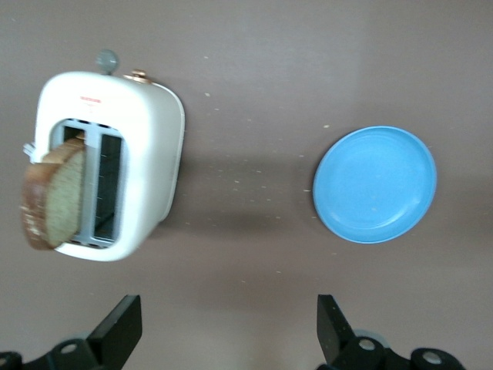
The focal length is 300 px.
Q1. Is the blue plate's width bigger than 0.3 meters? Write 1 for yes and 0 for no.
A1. 0

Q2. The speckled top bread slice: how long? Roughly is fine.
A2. 0.10 meters

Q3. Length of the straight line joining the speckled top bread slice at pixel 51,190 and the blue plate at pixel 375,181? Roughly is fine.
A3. 0.46 meters

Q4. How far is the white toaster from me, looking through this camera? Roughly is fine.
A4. 0.32 meters

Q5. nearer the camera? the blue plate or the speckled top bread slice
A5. The speckled top bread slice

